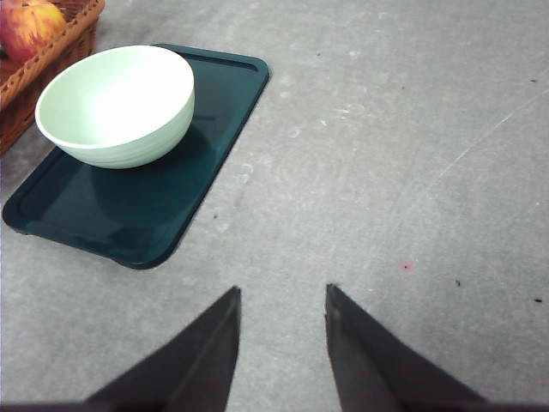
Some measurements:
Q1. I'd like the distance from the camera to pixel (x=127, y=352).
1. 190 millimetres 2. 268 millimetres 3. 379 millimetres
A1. 2.

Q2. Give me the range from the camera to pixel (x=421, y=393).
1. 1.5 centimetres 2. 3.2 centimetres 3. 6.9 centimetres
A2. 3.

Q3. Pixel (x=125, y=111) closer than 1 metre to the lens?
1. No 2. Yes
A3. 2.

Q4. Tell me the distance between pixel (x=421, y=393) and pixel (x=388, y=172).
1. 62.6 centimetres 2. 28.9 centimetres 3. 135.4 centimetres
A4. 2.

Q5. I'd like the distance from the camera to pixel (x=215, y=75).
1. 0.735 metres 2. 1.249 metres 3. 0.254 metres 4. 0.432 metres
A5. 4.

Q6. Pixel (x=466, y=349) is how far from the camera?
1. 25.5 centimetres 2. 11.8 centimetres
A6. 1.

